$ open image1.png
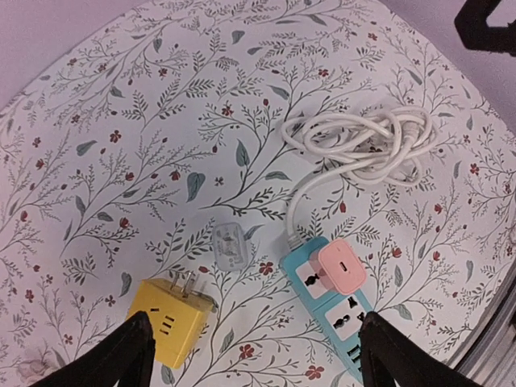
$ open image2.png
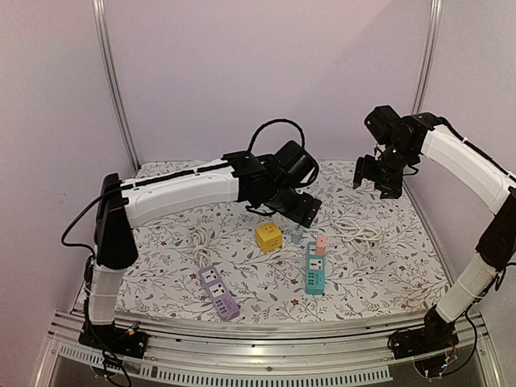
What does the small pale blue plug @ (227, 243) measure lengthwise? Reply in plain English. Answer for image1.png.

It measures roughly 42 mm.

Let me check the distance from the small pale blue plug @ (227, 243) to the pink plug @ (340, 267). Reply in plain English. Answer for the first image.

Roughly 96 mm in a straight line.

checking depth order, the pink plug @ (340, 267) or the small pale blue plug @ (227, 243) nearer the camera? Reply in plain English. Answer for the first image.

The closer one is the pink plug.

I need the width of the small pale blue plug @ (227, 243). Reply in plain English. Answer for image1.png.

Something like 28 mm.

